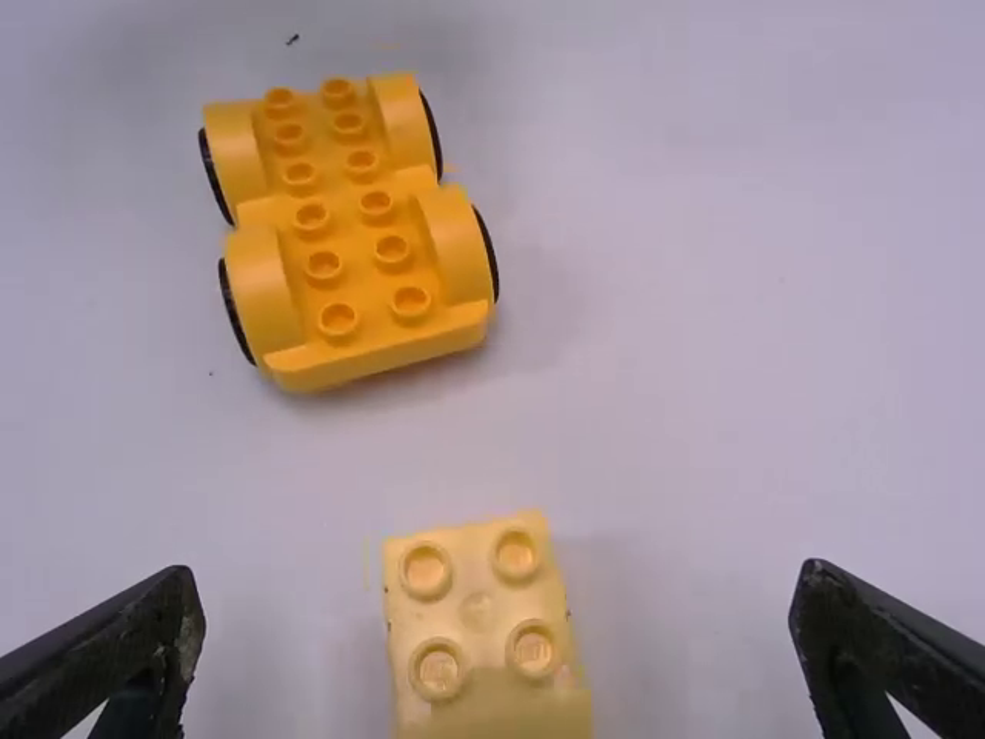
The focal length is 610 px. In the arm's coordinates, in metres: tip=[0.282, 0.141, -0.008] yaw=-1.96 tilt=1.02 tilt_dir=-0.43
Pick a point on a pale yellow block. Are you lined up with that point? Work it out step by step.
Pale yellow block: at (480, 618)
Spot straight below the gripper: (496, 609)
Gap right in the picture ≈ -0.003 m
Gap up in the picture ≈ -0.001 m
Picture right, in the arm's axes = (cos(yaw), sin(yaw)) = (cos(-1.96), sin(-1.96)) = (-0.379, -0.925)
Picture up, in the arm's axes = (-sin(yaw), cos(yaw)) = (0.925, -0.379)
Move = gap right × picture right + gap up × picture up = -0.003 × (-0.379, -0.925) + (-0.001) × (0.925, -0.379) = (0.000, 0.003) m
Target = tip + move = (0.282, 0.141) + (0.000, 0.003) = (0.282, 0.144) m
Distance to move = √(0.000² + 0.003²) = 0.003 m
Lined up (within 0.02 m)? 0.003 < 0.02, so yes
